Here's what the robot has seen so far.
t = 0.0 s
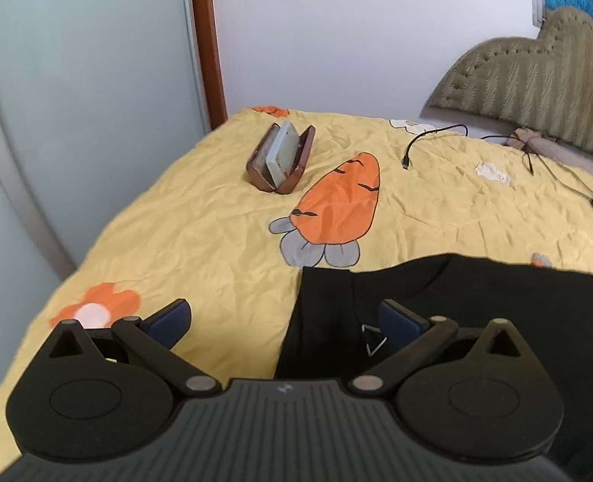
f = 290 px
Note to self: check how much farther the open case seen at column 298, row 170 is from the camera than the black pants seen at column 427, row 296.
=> The open case seen at column 298, row 170 is 0.118 m farther back.
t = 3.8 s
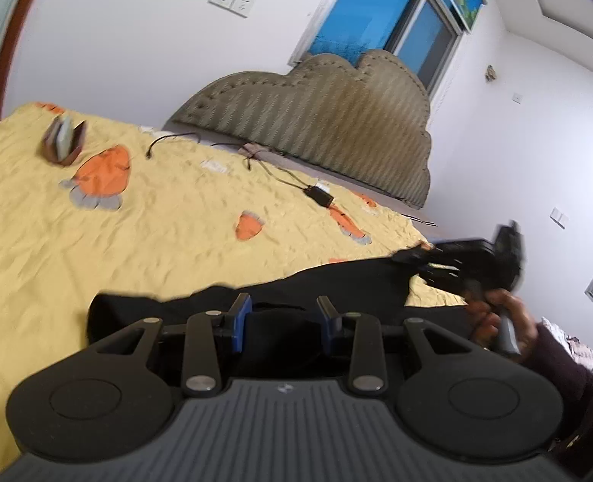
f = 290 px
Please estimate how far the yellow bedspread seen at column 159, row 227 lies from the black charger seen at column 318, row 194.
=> Looks like 0.537 m.
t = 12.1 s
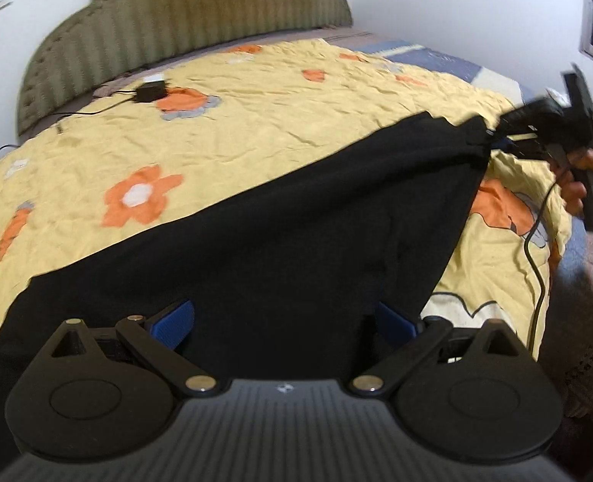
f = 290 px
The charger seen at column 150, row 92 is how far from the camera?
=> Estimated at 0.458 m.
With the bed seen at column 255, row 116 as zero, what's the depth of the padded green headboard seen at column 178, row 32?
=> The padded green headboard seen at column 178, row 32 is 0.490 m farther back.
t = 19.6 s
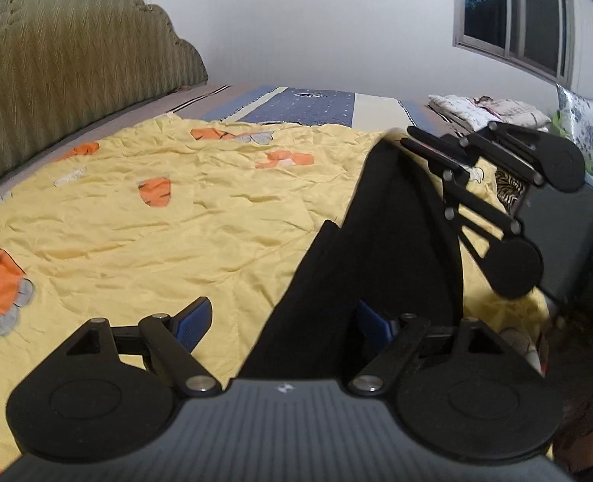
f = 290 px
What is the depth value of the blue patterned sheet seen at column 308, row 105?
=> Around 1.012 m.
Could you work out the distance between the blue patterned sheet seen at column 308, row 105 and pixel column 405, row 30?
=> ~1.128 m
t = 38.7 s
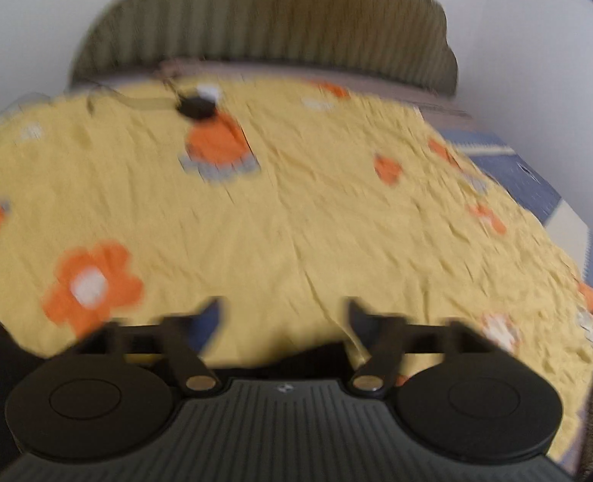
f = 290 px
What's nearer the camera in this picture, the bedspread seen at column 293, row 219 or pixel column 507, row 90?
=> Going with the bedspread seen at column 293, row 219.
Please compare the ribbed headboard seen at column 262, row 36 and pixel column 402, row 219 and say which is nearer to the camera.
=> pixel column 402, row 219
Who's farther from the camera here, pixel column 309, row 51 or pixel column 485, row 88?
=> It would be pixel column 485, row 88.
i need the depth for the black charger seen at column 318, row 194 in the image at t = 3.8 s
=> It's about 0.809 m away.
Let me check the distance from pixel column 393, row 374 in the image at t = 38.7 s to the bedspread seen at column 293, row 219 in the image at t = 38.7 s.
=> roughly 0.256 m
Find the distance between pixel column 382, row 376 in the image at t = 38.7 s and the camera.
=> Close to 0.064 m.
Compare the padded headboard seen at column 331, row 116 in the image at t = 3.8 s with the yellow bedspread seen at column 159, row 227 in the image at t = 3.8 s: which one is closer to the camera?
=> The yellow bedspread is closest.
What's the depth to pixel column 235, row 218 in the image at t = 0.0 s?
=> Maybe 0.310 m.
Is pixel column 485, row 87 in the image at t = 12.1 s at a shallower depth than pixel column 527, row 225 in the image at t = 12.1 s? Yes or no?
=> no
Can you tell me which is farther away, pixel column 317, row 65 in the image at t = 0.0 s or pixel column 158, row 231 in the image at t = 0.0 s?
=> Pixel column 317, row 65 in the image at t = 0.0 s lies farther out.
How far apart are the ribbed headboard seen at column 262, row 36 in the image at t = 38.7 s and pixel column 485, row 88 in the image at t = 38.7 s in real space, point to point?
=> Roughly 1.595 m.
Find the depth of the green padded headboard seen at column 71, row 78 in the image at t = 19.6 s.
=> 0.706 m or so.
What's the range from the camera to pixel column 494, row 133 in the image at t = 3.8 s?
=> The depth is 1.981 m.
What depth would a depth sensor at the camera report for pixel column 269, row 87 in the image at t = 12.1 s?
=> 0.452 m.
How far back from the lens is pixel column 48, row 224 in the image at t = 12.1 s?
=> Approximately 0.229 m.
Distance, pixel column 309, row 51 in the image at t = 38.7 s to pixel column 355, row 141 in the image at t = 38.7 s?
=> They're about 0.783 m apart.
